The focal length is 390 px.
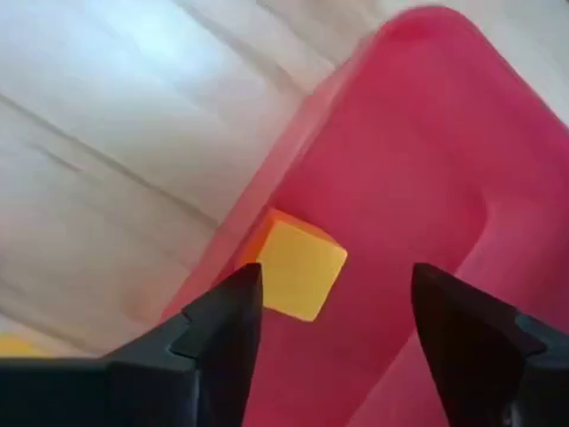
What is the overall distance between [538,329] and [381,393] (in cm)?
14.2

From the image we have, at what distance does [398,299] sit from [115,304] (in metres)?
0.12

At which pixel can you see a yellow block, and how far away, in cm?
(296, 280), 13.6 cm

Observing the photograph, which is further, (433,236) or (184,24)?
(433,236)

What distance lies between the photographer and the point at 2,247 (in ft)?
0.47

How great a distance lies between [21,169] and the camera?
0.456 feet

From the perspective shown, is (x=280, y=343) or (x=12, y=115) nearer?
(x=12, y=115)

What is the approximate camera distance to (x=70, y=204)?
14.5 centimetres

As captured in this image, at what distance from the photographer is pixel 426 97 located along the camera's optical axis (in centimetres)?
15.5

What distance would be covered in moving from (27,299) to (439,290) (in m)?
0.15

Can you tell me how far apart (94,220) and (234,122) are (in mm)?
65

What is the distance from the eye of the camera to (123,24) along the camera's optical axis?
135mm

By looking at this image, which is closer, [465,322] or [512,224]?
[465,322]

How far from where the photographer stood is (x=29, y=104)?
0.442 ft

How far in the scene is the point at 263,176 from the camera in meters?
0.15

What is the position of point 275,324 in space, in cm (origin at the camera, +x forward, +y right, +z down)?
(16.9, -0.4, 4.9)

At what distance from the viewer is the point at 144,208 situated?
0.15m

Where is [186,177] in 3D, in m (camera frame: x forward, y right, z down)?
(0.151, -0.038, -0.014)
